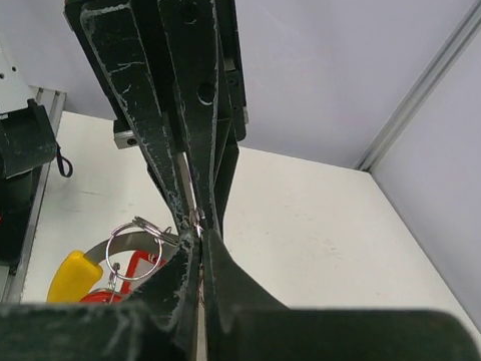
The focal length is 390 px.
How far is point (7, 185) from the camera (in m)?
0.462
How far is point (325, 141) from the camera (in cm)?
92.4
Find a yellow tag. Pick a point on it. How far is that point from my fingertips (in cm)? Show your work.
Where the fingertips would meet: pixel (202, 238), depth ~ 14.9 cm
Yellow tag: pixel (76, 277), depth ~ 16.6 cm
Ahead = object depth - fingertip depth = 16.6 - 14.9 = 1.7 cm
Right of the fingertips ~ -5.4 cm
Down from the fingertips ~ 1.9 cm
Straight-line distance = sqrt(ahead**2 + right**2 + down**2) = sqrt(1.7**2 + (-5.4)**2 + 1.9**2) = 6.0 cm
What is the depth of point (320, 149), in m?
0.940
